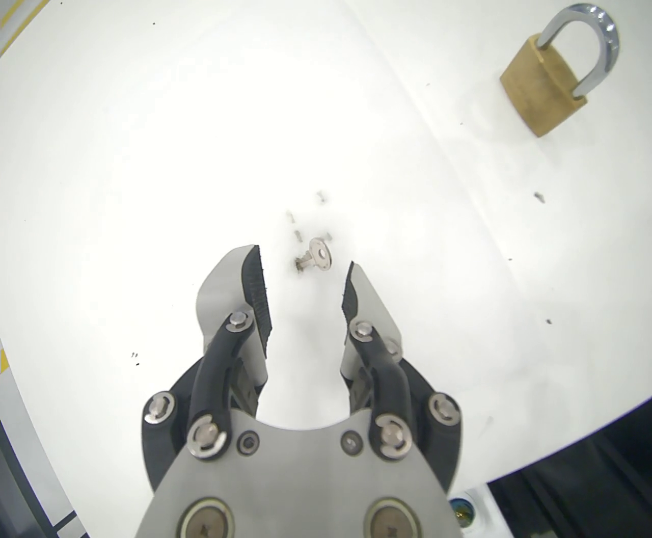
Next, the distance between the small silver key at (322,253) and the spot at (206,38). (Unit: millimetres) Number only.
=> 192
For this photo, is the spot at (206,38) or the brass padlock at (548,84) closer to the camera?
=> brass padlock at (548,84)
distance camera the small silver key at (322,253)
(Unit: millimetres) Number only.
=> 154
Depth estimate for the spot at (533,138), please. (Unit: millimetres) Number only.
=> 137
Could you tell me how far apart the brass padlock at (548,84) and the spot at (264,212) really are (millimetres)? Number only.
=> 173
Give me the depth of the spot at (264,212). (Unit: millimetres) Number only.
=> 166
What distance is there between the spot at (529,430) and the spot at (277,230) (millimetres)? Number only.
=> 205
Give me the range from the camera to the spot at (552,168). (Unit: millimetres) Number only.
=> 136
